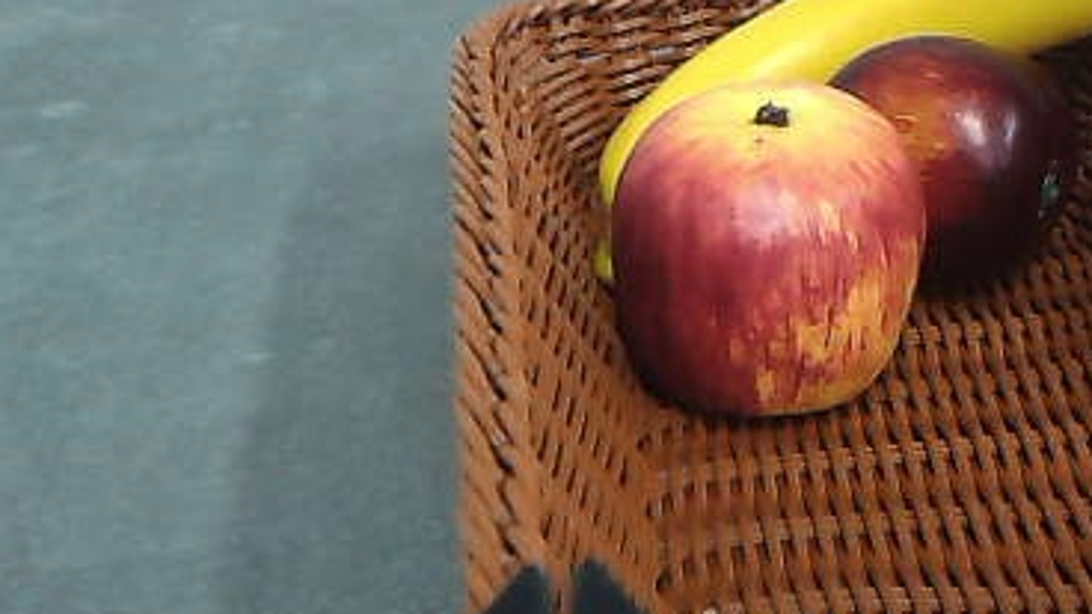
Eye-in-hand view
How wide is the red apple located at (x=767, y=206), so I know how far to open the claw (centimeters)? A rough figure will do. Spell it out.
Seven centimetres
please estimate depth for the red apple located at (x=767, y=206)
Give it in centimeters. A rough figure will do. Spell it out.
Twenty-seven centimetres
